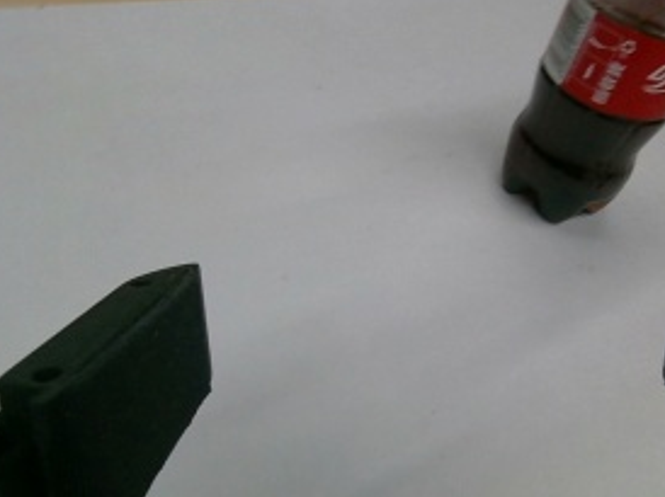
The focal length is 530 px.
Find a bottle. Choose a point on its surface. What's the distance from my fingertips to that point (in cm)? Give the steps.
Where the fingertips would meet: at (447, 319), depth ~ 11.4 cm
Bottle: at (637, 40), depth ~ 19.1 cm
Ahead = object depth - fingertip depth = 19.1 - 11.4 = 7.7 cm
Right of the fingertips ~ 7.6 cm
Down from the fingertips ~ -9.7 cm
Straight-line distance = sqrt(ahead**2 + right**2 + down**2) = sqrt(7.7**2 + 7.6**2 + (-9.7)**2) = 14.5 cm
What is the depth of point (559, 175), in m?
0.242
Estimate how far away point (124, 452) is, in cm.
6.9
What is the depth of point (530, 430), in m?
0.192
